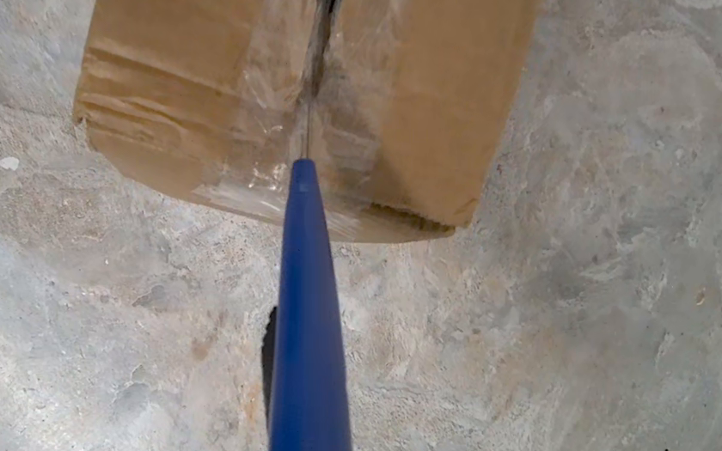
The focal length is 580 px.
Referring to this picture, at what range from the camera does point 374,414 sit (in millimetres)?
351

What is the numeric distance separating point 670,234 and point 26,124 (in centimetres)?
40.6

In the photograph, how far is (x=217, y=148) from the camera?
0.170 metres

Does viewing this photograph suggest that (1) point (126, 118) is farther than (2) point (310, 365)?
Yes

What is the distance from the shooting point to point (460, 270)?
36.8 cm

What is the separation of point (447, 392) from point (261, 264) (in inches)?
5.53

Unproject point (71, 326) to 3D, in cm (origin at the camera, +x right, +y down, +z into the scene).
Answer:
(-15.8, 5.2, 29.6)

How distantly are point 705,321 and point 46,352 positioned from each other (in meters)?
0.427

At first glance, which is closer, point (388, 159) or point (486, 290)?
point (388, 159)

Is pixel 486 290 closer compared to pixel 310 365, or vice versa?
pixel 310 365

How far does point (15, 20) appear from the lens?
289 millimetres

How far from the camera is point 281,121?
0.174m

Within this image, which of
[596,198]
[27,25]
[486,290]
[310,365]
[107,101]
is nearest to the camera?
[310,365]

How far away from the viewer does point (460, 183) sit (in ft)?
0.628

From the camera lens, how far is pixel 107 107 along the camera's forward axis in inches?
6.38

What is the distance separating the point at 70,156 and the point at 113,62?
0.526 feet

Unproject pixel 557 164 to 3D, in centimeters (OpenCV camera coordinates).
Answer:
(12.2, -3.4, 38.9)

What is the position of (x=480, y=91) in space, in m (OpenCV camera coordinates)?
(0.036, -0.039, 0.193)

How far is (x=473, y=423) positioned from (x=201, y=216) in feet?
0.688

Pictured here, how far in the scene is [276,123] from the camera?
173 millimetres

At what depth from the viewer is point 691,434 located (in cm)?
42.5

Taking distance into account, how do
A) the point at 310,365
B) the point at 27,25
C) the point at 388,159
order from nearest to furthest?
the point at 310,365
the point at 388,159
the point at 27,25

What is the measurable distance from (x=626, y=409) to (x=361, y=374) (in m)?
0.191
